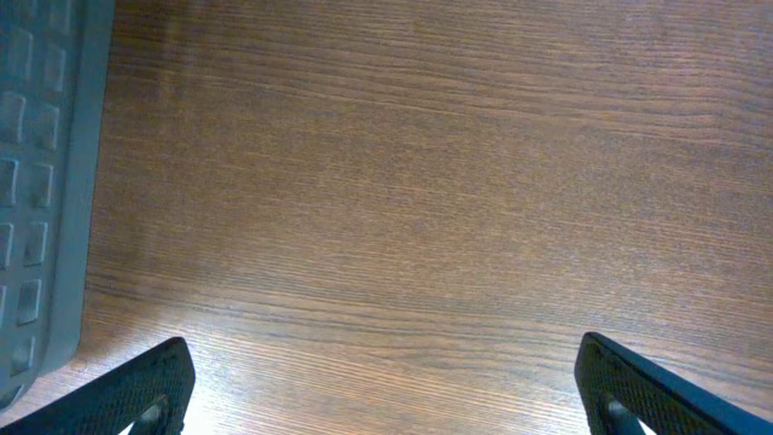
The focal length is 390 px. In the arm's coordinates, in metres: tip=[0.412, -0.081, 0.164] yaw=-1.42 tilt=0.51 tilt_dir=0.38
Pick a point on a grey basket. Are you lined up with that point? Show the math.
Grey basket: pixel (54, 30)
Going straight down, the gripper lands at: (419, 278)
Offset right in the picture ≈ -0.222 m
Offset up in the picture ≈ 0.154 m
Picture right, in the arm's axes = (cos(yaw), sin(yaw)) = (cos(-1.42), sin(-1.42)) = (0.150, -0.989)
Picture up, in the arm's axes = (-sin(yaw), cos(yaw)) = (0.989, 0.150)
Move = offset right × picture right + offset up × picture up = -0.222 × (0.150, -0.989) + 0.154 × (0.989, 0.150) = (0.119, 0.243) m
New position = tip + move = (0.412, -0.081) + (0.119, 0.243) = (0.531, 0.162) m
Length of the move = √(0.119² + 0.243²) = 0.271 m
Lined up (within 0.02 m)? 0.271 ≥ 0.02, so no
